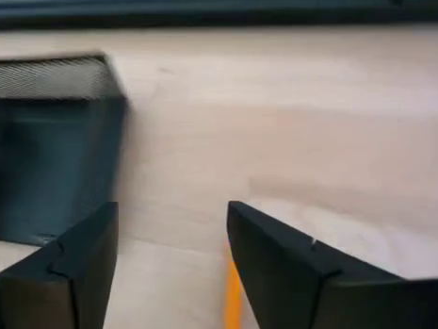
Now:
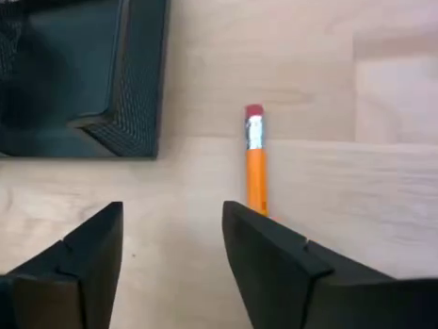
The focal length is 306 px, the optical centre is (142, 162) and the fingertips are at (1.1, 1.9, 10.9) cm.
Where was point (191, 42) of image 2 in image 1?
[141, 161]
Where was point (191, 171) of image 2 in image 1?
[131, 267]
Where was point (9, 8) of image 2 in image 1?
out of view
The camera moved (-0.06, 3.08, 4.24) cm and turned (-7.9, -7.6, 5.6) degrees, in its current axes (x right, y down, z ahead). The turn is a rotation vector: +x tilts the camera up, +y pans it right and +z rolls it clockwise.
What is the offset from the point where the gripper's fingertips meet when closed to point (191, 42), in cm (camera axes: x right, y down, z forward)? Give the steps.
In image 1: (141, 161)
Lens distortion: small
With the camera's turn undone = (141, 161) rotated by (7.9, 7.6, -5.6) degrees = (180, 116)
Parallax in y = 116 - 42 = 74 px
Pixels from centre = 116 - 162 = -46 px
Depth = (focal length * move down - pixels from centre * move ahead) / parallax = (306 * 3.08 - (-46) * 4.24) / 74 = (942.48 - (-195.04)) / 74 = 1137.52 / 74 = 15.4 cm
Right of the camera = (x - centre x) * depth / focal length = (191 - 142) * 15.4 / 306 = 2.5 cm
Down from the camera = (y - centre y) * depth / focal length = (42 - 162) * 15.4 / 306 = -6.0 cm
Offset = (right, down, depth) - fingertips = (2.5, -6.0, 15.4) - (1.1, 1.9, 10.9) = (1.4, -7.9, 4.5) cm
Would the fingertips close on that exact spot? no
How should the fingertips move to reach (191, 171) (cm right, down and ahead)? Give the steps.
In image 1: (131, 267)
Lens distortion: small
With the camera's turn undone = (131, 267) rotated by (7.9, 7.6, -5.6) degrees = (179, 221)
Parallax in y = 221 - 171 = 50 px
Pixels from centre = 221 - 162 = 59 px
Depth = (focal length * move down - pixels from centre * move ahead) / parallax = (306 * 3.08 - 59 * 4.24) / 50 = (942.48 - 250.16) / 50 = 692.32 / 50 = 13.8 cm
Right of the camera = (x - centre x) * depth / focal length = (191 - 142) * 13.8 / 306 = 2.2 cm
Down from the camera = (y - centre y) * depth / focal length = (171 - 162) * 13.8 / 306 = 0.4 cm
Offset = (right, down, depth) - fingertips = (2.2, 0.4, 13.8) - (1.1, 1.9, 10.9) = (1.1, -1.5, 2.9) cm
Would the fingertips close on that exact spot? no
